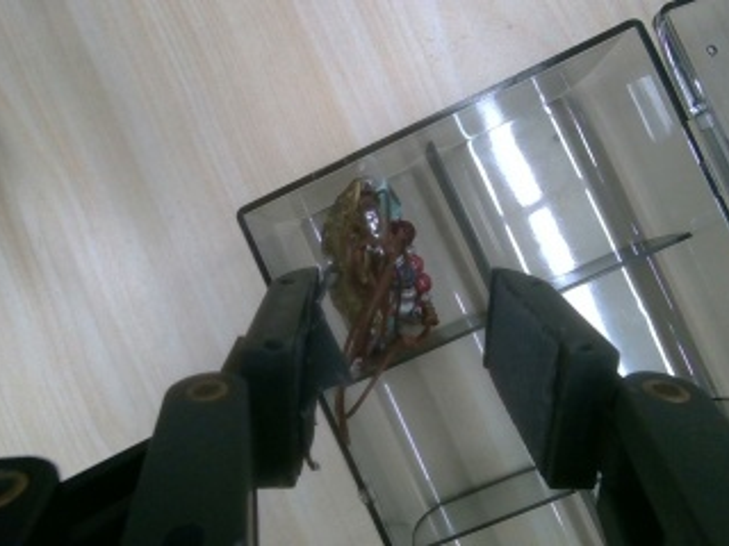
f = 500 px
Q: How far away does point column 320, row 178 sit from the point where this was shot?
a) 13.9 centimeters
b) 22.7 centimeters
A: a
Q: depth from camera for the box @ column 582, row 205
a) 17.6 centimeters
b) 28.1 centimeters
A: a
Q: How far from the camera would you say point column 71, row 371 is?
a) 19.6 centimeters
b) 82.5 centimeters
c) 40.3 centimeters
A: a
Q: Point column 133, row 415 is how far from the camera?
a) 38.8 centimeters
b) 19.5 centimeters
A: b
